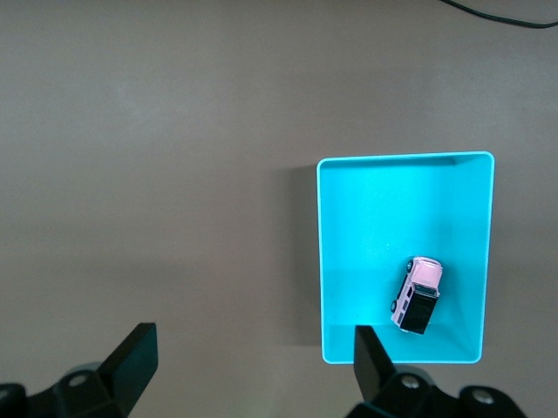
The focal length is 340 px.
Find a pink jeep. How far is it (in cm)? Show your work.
Location: (417, 296)
Edge pixels: (403, 330), (431, 259)
Size in the image = √((431 − 403)² + (330 − 259)²) = 76 px
Actual size ≈ 12.7 cm
Distance = focal length × actual size ÷ size in the image = 340 × 12.7 ÷ 76 = 56.8 cm
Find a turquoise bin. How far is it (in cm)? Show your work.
Location: (390, 209)
Edge pixels: (405, 155), (406, 363)
Size in the image = √((406 − 405)² + (363 − 155)²) = 208 px
Actual size ≈ 32.6 cm
Distance = focal length × actual size ÷ size in the image = 340 × 32.6 ÷ 208 = 53.3 cm
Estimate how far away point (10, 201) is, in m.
0.62
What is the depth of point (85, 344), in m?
0.67
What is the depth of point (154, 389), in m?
0.67
